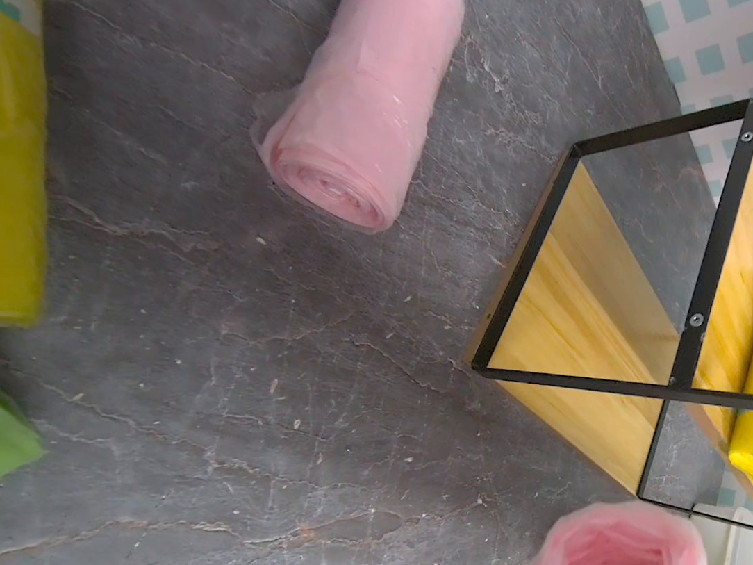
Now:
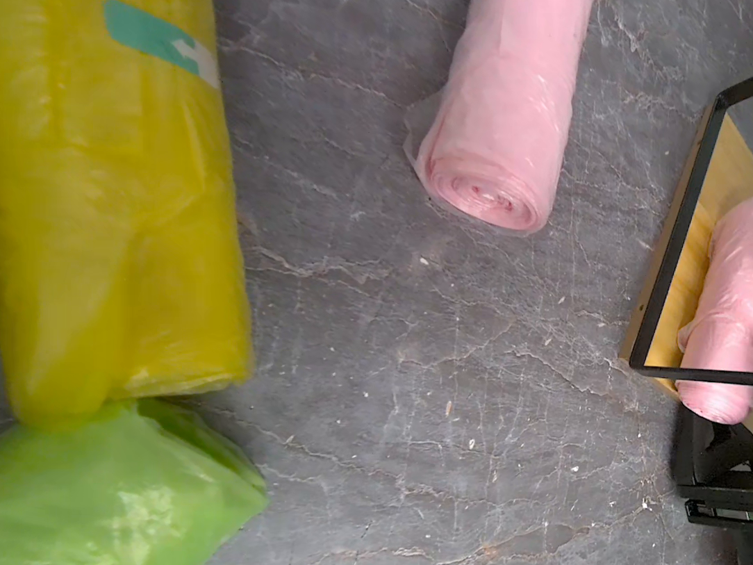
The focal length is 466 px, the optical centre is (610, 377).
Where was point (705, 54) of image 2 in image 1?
[565, 108]
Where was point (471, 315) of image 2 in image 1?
[308, 299]
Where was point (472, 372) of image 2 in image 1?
[304, 354]
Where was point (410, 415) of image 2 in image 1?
[228, 388]
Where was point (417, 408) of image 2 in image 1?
[237, 382]
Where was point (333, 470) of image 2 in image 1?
[128, 434]
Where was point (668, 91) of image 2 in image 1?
[528, 132]
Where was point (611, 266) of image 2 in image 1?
[461, 275]
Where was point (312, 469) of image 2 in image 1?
[102, 430]
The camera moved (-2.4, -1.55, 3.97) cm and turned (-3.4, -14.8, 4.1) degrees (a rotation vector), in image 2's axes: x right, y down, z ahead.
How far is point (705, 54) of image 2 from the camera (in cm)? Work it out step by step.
In image 1: (565, 108)
Lens distortion: small, but non-square pixels can throw off triangulation
Estimated depth ~ 34.8 cm
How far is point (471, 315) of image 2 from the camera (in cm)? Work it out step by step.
In image 1: (308, 299)
Lens distortion: small
Without the rotation = (308, 299) rotated by (3.4, 14.8, -4.1) degrees = (450, 297)
Parallax in x = 450 - 471 = -21 px
Pixels from centre = 450 - 610 = -160 px
Depth = (focal length * move right - pixels from centre * move ahead) / parallax = (466 * (-2.4) - (-160) * 3.97) / (-21) = (-1118.4 - (-635.2)) / (-21) = -483.2 / (-21) = 23.0 cm
